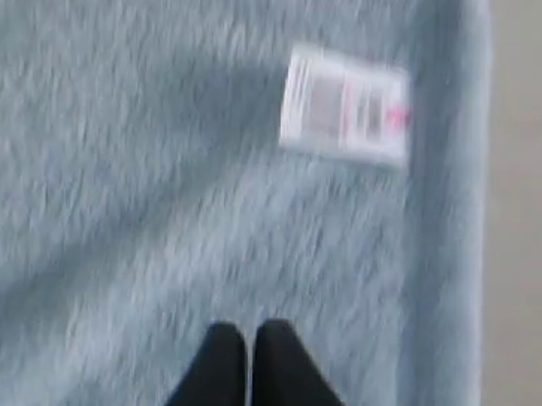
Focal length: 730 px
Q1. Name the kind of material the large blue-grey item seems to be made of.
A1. Soft, fluffy fabric

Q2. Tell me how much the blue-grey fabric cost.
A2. Can't tell from the photo

Q3. what depth is point (108, 91) at
In centimetres, please. Reply in plain English.
A3. 24.2cm or so.

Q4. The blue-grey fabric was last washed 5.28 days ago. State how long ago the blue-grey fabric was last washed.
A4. It was last washed 5.28 days ago.

Q5. What's the as-the-crow-flies distance from point (300, 311) to point (108, 91)? In centimetres, please. Reply in plain English.
A5. I get 9.5cm.

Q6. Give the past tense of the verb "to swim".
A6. Swam

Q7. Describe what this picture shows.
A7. A blurry close-up of fluffy blue-grey fabric with a small white rectangular item with grey and pink markings on it, a beige surface at the right, and dark gripper tips at the bottom.

